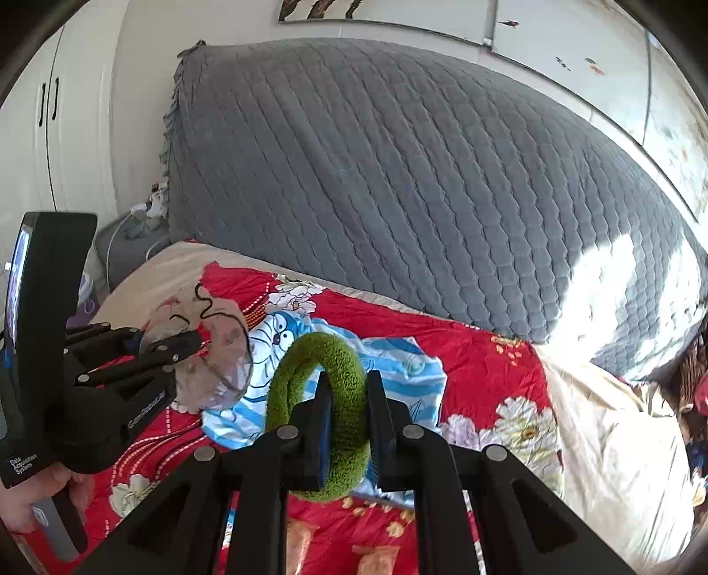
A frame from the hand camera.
What's the distance between pixel (463, 327) and pixel (431, 188) (m)? Return JSON. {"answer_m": 0.306}
What's the distance between pixel (382, 272) and pixel (363, 422) (m)? Return JSON. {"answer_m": 0.545}
What's the distance between pixel (422, 461) and pixel (566, 316) (m)? Return JSON. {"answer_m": 0.721}
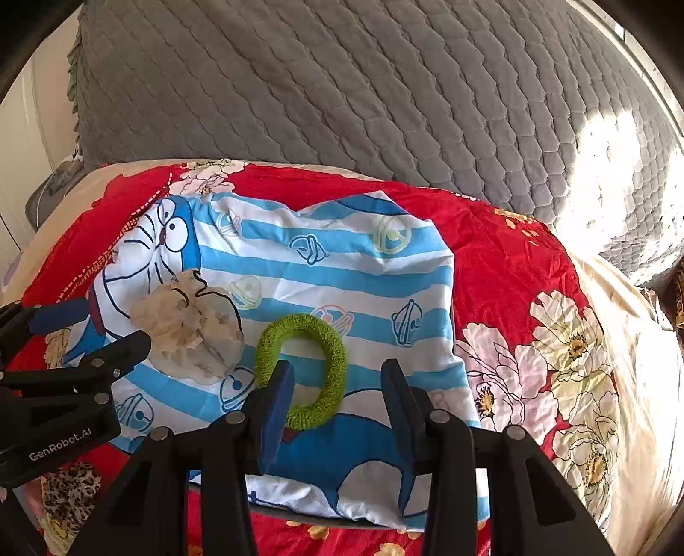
What's the distance between the red floral quilt at (504, 273) and pixel (399, 84) (m)? Return JSON. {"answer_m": 0.314}
What's the distance between pixel (269, 442) and pixel (263, 500) (m)? Return JSON. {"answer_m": 0.078}
What's the distance between pixel (126, 302) and pixel (372, 241) (m)? Return JSON. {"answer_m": 0.231}
